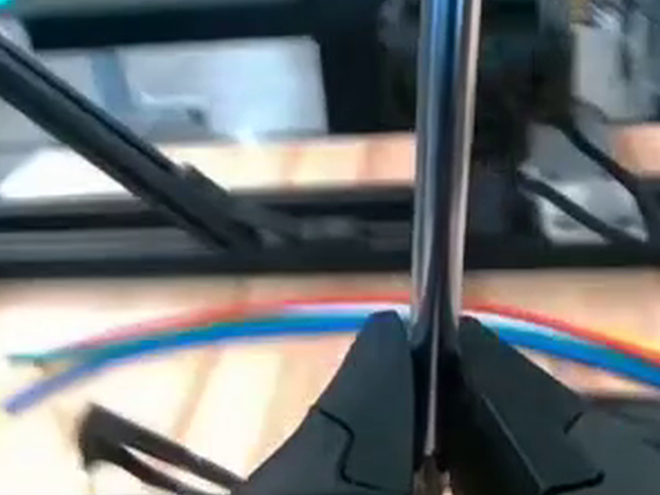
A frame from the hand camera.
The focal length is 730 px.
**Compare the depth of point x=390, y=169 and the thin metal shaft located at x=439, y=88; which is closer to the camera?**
thin metal shaft located at x=439, y=88

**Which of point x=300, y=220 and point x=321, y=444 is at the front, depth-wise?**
point x=321, y=444

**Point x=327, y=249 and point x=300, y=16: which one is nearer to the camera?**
point x=327, y=249

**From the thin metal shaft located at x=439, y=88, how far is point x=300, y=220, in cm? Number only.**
35.9

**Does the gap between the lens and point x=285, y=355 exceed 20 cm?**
Yep

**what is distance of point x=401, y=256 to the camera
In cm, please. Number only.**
40.2

